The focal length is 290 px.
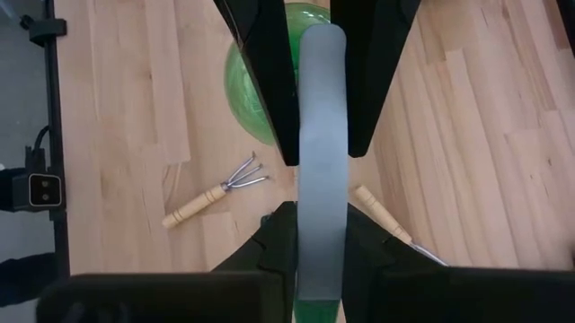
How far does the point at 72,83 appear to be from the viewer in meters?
0.444

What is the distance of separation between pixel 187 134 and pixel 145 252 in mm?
175

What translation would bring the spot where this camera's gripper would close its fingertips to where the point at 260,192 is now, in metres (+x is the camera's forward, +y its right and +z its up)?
(0.285, -0.043, -0.021)

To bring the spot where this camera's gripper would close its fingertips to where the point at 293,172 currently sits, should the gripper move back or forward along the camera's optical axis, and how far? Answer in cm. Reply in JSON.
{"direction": "forward", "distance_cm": 28.3}

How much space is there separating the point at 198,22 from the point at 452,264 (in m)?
0.484

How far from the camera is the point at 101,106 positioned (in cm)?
43.4

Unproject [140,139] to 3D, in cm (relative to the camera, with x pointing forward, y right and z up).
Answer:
(42.1, -21.0, 3.5)

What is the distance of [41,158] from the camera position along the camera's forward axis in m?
0.406

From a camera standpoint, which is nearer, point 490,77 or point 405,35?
point 405,35

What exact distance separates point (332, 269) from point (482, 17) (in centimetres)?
46.5

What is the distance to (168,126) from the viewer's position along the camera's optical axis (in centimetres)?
41.9

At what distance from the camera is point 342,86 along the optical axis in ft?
0.263

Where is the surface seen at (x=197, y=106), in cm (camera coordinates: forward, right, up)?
(41.8, -12.6, 8.2)

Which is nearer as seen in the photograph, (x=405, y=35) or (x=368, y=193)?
(x=405, y=35)

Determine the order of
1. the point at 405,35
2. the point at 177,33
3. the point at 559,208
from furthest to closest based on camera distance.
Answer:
1. the point at 177,33
2. the point at 559,208
3. the point at 405,35

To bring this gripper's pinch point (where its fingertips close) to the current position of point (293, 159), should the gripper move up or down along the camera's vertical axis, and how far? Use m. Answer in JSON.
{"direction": "up", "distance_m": 0.020}

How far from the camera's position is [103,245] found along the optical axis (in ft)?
1.337

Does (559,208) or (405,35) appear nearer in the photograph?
(405,35)

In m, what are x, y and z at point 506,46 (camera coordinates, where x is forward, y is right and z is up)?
(0.386, 0.297, 0.157)

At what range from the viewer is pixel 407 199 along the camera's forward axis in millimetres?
375

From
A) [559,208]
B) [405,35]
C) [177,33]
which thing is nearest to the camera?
[405,35]

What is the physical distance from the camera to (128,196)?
1.354 feet

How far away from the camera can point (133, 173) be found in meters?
0.416

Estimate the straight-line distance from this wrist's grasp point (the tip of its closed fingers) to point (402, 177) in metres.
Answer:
0.305

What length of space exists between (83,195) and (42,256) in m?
0.103

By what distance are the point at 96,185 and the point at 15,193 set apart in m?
0.088

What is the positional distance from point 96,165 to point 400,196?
430 mm
